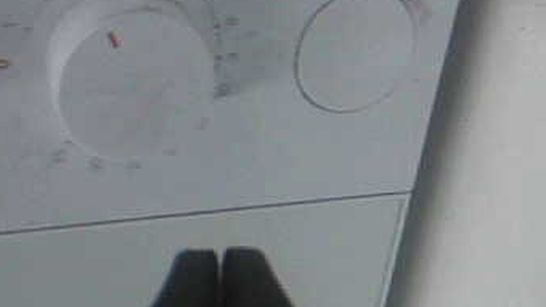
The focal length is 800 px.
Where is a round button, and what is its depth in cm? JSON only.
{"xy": [354, 49], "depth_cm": 21.2}
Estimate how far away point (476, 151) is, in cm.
23.8
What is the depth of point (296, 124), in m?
0.217
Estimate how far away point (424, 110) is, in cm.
22.9
